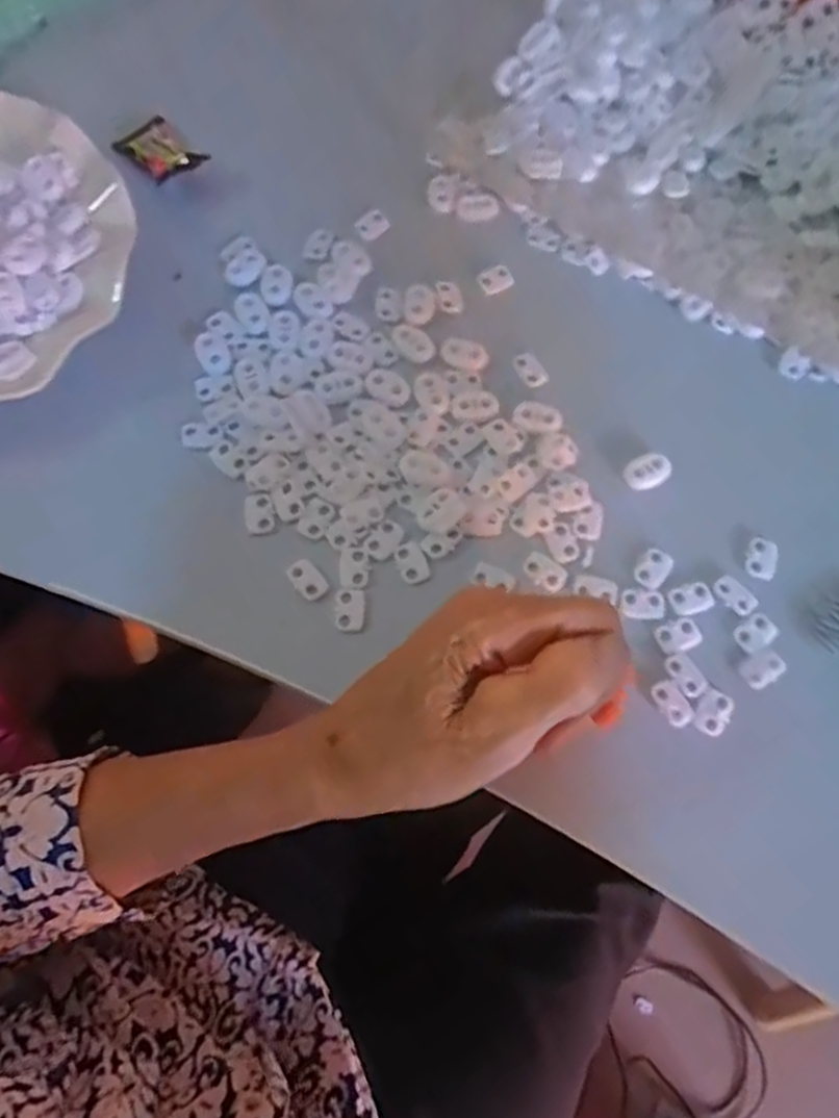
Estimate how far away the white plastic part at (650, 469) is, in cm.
33.0
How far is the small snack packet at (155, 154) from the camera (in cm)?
37.3
